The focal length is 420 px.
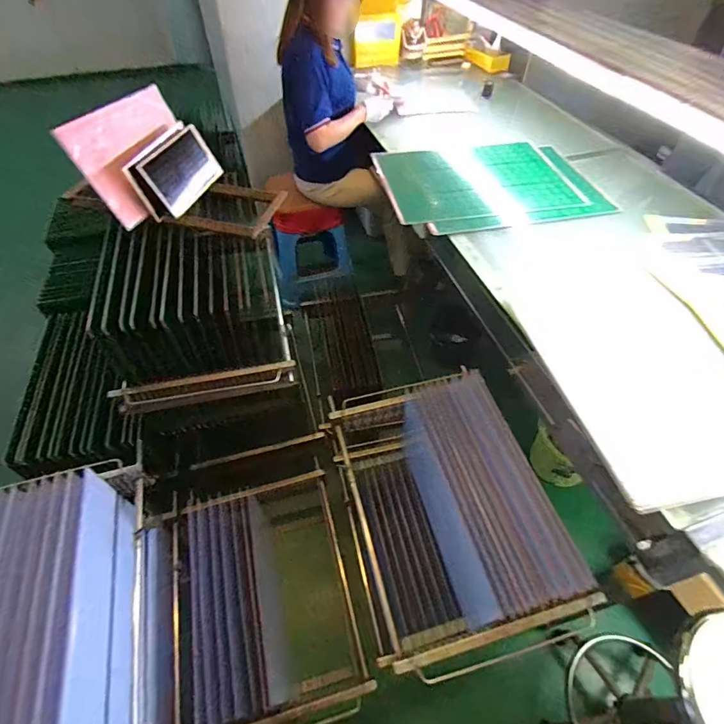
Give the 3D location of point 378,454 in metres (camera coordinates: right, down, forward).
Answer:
(0.048, 0.272, 1.231)

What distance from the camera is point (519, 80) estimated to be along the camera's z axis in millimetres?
1792

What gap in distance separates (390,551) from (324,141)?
4.286ft

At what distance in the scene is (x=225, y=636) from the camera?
949mm

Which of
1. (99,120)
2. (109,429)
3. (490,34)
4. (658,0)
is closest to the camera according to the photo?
(99,120)

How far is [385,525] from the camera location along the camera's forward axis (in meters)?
1.118

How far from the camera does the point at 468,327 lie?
167.5 centimetres

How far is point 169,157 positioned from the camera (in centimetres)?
100.8

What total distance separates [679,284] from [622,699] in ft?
3.701

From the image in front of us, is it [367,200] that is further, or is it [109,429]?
[367,200]

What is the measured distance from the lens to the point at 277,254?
1.814 meters

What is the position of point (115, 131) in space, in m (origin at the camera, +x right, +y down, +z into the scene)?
(-0.530, -0.496, 0.898)

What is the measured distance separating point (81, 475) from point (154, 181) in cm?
67.5

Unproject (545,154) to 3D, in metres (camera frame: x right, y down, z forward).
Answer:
(0.604, -0.681, 1.376)

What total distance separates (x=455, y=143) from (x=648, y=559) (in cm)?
149.4

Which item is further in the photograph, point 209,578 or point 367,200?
point 367,200

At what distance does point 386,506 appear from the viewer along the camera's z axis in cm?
114.1

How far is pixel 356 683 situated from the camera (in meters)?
0.951

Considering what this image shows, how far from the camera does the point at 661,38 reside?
154.3 centimetres

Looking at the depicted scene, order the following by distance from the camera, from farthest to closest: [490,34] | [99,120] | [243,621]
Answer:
[490,34] → [243,621] → [99,120]

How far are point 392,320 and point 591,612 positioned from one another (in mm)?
1148

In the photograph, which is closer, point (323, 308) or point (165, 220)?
point (165, 220)

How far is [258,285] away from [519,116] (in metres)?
1.387
